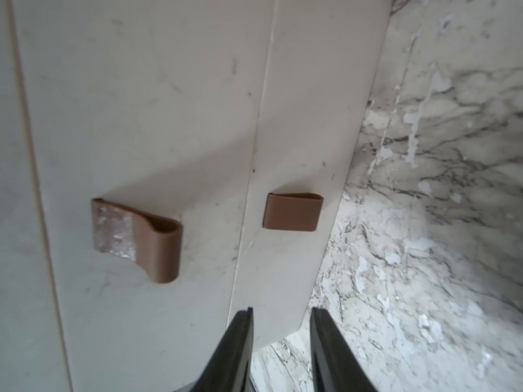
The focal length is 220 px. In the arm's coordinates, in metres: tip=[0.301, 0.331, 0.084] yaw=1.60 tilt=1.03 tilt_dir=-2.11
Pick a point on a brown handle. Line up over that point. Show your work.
Brown handle: at (292, 211)
Where the gripper would land: (377, 286)
Gap right in the image ≈ -0.024 m
Gap up in the image ≈ 0.043 m
Image right, in the arm's axes = (cos(yaw), sin(yaw)) = (cos(1.60), sin(1.60)) = (-0.029, 1.000)
Image up, in the arm's axes = (-sin(yaw), cos(yaw)) = (-1.000, -0.029)
Move = gap right · image right + gap up · image up = -0.024 · (-0.029, 1.000) + 0.043 · (-1.000, -0.029) = (-0.042, -0.025) m
New position = tip + move = (0.301, 0.331) + (-0.042, -0.025) = (0.259, 0.306) m
Distance to move = √((-0.042)² + (-0.025)²) = 0.049 m
Lined up before moving (within 0.02 m)? 0.049 ≥ 0.02, so no
